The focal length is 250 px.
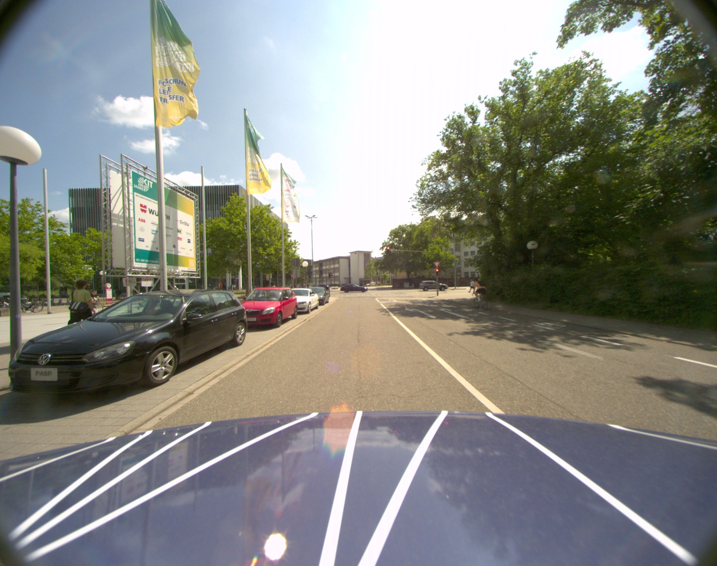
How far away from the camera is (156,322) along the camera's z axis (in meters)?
5.50

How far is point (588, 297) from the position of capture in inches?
426

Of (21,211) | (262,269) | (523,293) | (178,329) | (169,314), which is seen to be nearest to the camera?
(178,329)

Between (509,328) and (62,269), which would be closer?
(509,328)

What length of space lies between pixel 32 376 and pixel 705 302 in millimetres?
14500

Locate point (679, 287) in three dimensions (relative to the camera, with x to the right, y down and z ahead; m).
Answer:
(9.76, 0.05, 7.70)

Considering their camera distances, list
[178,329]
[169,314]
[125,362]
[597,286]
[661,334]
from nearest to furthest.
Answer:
[125,362] → [178,329] → [169,314] → [661,334] → [597,286]

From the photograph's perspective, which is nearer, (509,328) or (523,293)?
(509,328)

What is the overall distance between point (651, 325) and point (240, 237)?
28.6 m

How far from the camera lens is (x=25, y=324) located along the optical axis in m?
12.6

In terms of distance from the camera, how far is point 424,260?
58.2 meters

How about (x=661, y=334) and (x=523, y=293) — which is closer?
(x=661, y=334)

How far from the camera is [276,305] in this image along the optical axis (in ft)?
31.4

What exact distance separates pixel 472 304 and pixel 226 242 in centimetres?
2367

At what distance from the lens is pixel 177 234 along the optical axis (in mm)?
9716

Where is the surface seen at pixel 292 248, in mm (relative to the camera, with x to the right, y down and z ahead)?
(-7637, -4300, 28661)

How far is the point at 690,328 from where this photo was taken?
7.47m

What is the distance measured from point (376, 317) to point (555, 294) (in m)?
9.07

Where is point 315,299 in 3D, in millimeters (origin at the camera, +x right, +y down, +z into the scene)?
(-2799, 829, 15744)

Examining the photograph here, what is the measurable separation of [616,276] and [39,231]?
2159 inches

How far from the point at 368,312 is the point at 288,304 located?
5.62 metres

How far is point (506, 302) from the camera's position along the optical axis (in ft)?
55.9

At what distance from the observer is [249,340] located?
7798 mm
